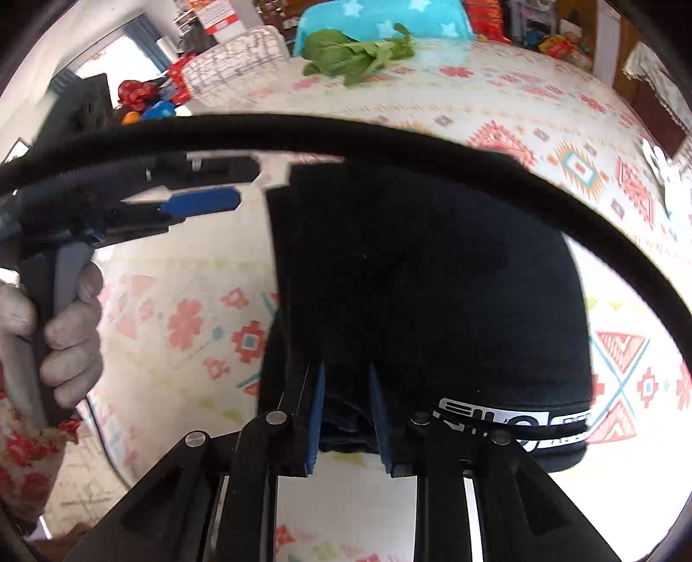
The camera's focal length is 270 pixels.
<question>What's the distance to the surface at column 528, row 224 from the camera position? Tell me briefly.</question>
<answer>Close to 5.2in.</answer>
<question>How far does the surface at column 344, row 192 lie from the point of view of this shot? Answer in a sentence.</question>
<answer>Its depth is about 6.0in.</answer>
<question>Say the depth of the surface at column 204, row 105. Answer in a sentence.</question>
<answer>The surface at column 204, row 105 sits about 18.1in away.</answer>
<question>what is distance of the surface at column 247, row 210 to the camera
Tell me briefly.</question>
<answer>Somewhere near 9.2in.</answer>
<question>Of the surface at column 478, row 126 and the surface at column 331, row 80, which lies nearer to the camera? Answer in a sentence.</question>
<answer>The surface at column 478, row 126 is closer.</answer>
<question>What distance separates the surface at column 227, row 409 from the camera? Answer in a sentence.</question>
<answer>The surface at column 227, row 409 sits about 6.6in away.</answer>
